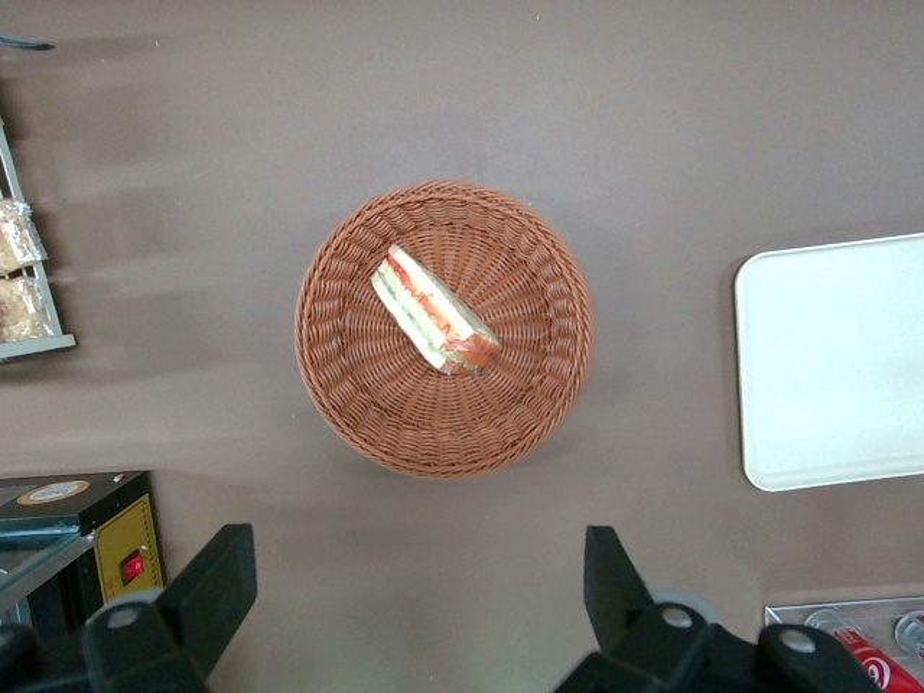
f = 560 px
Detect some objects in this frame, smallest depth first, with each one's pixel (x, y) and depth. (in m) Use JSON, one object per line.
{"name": "wrapped sandwich", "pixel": [443, 329], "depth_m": 0.482}
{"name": "black and yellow machine", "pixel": [74, 545], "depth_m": 0.494}
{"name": "clear plastic food package", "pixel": [20, 246], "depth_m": 0.555}
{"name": "clear plastic food package", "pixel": [23, 312], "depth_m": 0.567}
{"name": "gray metal rack", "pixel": [59, 340], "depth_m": 0.576}
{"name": "brown wicker basket", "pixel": [365, 378], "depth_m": 0.600}
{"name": "white rectangular tray", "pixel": [830, 338], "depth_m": 0.603}

